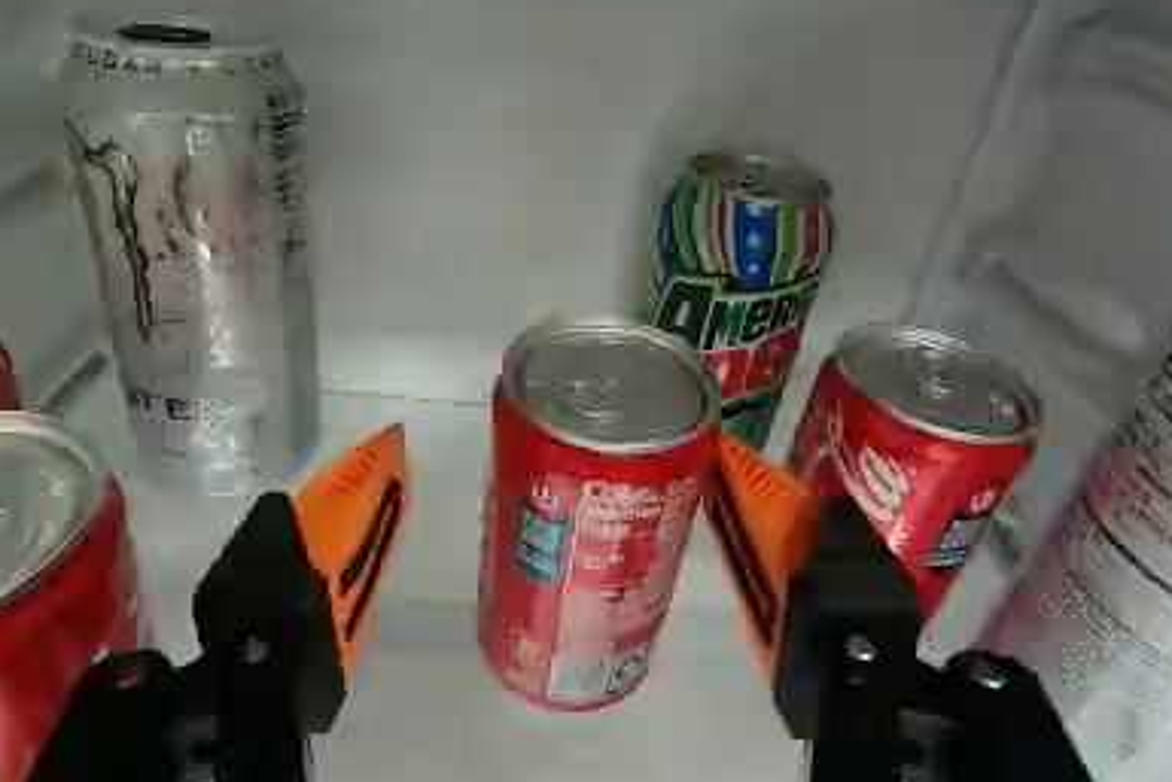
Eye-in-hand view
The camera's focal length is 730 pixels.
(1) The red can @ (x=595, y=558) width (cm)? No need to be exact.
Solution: 5 centimeters
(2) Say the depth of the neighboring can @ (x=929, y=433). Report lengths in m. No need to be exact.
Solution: 0.18 meters
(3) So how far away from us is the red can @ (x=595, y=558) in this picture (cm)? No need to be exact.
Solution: 17 centimeters
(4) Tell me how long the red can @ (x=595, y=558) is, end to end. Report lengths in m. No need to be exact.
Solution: 0.11 meters
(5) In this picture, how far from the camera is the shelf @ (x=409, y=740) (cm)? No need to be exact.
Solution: 21 centimeters
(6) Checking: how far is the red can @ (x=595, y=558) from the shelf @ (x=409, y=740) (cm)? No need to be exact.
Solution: 9 centimeters
